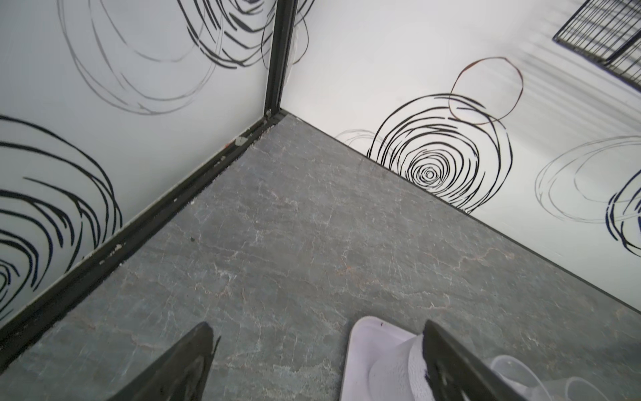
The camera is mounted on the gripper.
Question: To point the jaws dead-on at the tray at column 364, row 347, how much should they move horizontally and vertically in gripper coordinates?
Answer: right by 62 mm, down by 200 mm

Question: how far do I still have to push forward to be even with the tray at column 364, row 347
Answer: 122 mm

